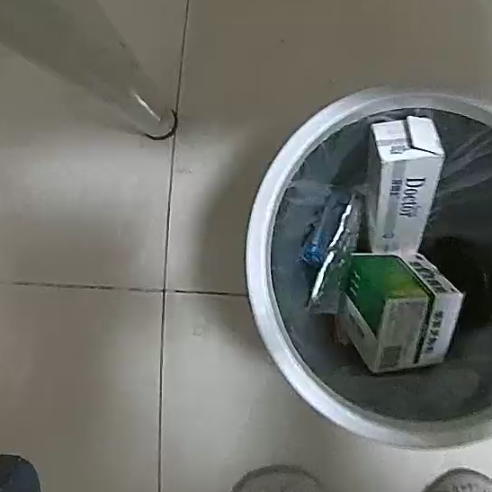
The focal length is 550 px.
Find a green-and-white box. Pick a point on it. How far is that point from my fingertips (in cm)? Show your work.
Where the fingertips would meet: pixel (264, 445), depth: about 13.1 cm
Green-and-white box: pixel (398, 314), depth: about 45.5 cm
Forward = object depth - fingertip depth = 45.5 - 13.1 = 32.4 cm
Right of the fingertips: about 11.1 cm
Down from the fingertips: about -2.4 cm
Total distance = sqrt(forward^2 + right^2 + down^2) = sqrt(32.4^2 + 11.1^2 + (-2.4)^2) = 34.3 cm
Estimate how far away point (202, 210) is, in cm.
62.3
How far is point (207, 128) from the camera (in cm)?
61.9
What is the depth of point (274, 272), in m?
0.38
